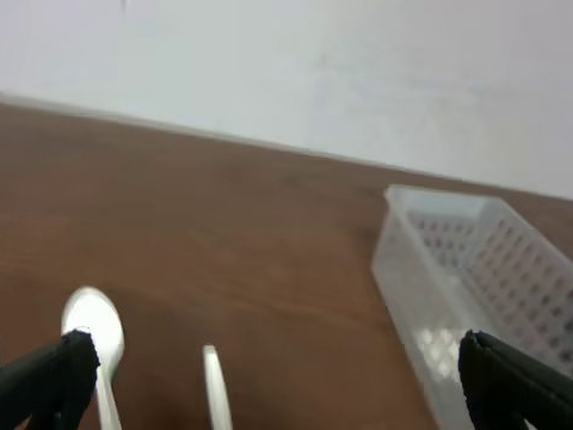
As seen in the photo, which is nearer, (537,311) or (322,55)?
(537,311)

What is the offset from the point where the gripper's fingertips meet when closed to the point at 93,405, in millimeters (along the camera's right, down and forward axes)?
(-116, 84, 139)

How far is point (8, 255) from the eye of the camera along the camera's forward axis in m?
0.318

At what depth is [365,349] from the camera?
0.320 m

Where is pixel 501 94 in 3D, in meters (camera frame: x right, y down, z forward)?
(0.312, -0.174, 0.569)

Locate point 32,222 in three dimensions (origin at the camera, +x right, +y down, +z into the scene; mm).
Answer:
(-241, 7, 358)

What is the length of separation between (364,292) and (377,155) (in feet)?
0.988

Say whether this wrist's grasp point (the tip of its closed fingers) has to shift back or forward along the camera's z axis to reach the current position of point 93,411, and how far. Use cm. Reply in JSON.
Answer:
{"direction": "forward", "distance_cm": 13.7}

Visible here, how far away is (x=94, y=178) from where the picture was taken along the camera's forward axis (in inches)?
17.33

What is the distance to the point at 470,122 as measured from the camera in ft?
1.943

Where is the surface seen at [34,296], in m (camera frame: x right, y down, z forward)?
(-0.195, 0.063, 0.290)

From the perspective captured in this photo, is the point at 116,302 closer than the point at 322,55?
Yes

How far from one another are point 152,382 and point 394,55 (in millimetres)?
489

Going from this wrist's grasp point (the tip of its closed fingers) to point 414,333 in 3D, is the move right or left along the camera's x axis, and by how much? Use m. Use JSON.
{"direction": "right", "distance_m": 0.109}

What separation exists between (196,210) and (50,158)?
7.71 inches

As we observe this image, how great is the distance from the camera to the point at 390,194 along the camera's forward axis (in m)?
0.370

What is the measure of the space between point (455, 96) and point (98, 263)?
1.695ft

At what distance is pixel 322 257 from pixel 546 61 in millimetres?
434

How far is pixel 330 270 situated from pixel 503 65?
39.7 centimetres

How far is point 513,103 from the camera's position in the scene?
577mm

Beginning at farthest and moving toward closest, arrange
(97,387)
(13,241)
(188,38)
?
(188,38) → (13,241) → (97,387)

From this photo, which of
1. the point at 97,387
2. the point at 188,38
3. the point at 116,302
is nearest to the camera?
the point at 97,387

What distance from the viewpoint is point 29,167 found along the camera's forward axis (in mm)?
431

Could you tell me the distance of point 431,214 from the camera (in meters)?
0.381

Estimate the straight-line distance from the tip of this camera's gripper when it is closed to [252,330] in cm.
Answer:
22.4

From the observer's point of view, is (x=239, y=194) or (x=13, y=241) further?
(x=239, y=194)

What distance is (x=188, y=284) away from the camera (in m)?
0.335
